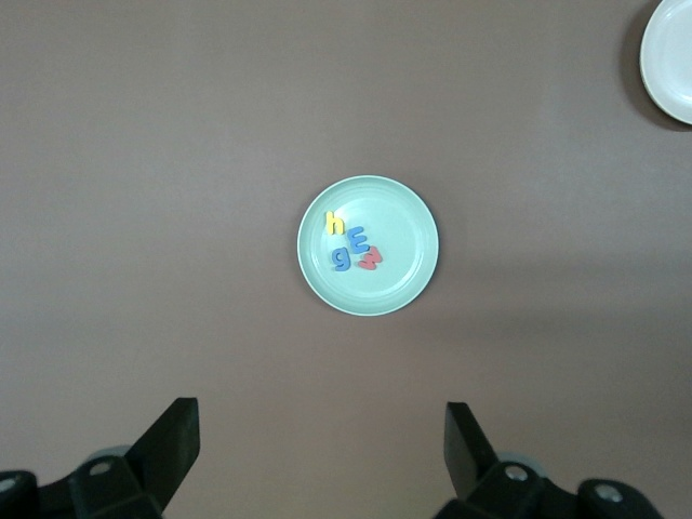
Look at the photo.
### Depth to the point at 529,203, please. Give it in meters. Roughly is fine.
0.60 m

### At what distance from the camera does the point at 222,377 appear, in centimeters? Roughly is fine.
65 cm

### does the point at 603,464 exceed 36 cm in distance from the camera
yes

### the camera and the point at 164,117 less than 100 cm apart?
yes

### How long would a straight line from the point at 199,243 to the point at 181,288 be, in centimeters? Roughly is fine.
7 cm

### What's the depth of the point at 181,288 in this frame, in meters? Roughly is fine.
0.64 m

